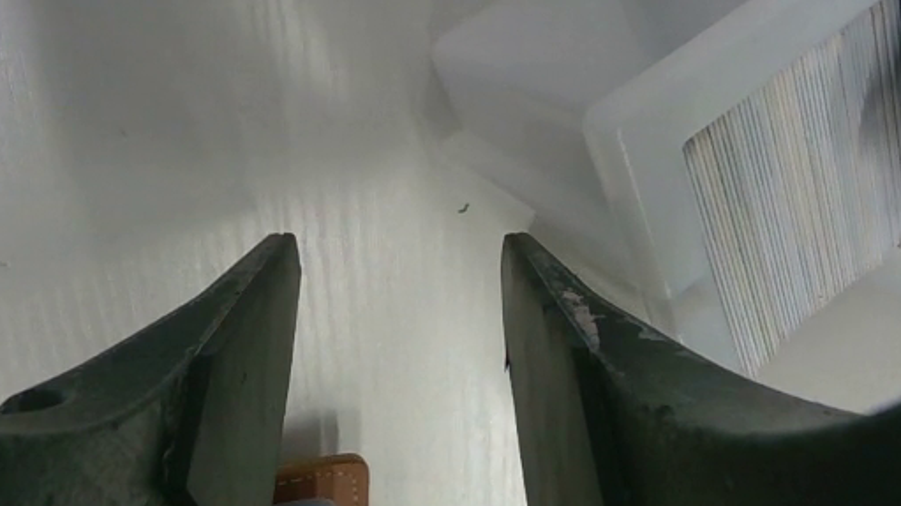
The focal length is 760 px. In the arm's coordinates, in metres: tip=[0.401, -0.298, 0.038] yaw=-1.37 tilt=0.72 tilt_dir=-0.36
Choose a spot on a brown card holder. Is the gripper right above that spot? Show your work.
Brown card holder: pixel (332, 478)
Going straight down, the gripper lands at: (354, 207)
Gap right in the image ≈ -0.011 m
Gap up in the image ≈ -0.062 m
Image right, in the arm's axes = (cos(yaw), sin(yaw)) = (cos(-1.37), sin(-1.37)) = (0.199, -0.980)
Image up, in the arm's axes = (-sin(yaw), cos(yaw)) = (0.980, 0.199)
Move = gap right · image right + gap up · image up = -0.011 · (0.199, -0.980) + (-0.062) · (0.980, 0.199) = (-0.063, -0.002) m
Goal = tip + move = (0.401, -0.298) + (-0.063, -0.002) = (0.338, -0.300) m
Length of the move = √((-0.063)² + (-0.002)²) = 0.063 m
Lined up (within 0.02 m)? 0.063 ≥ 0.02, so no
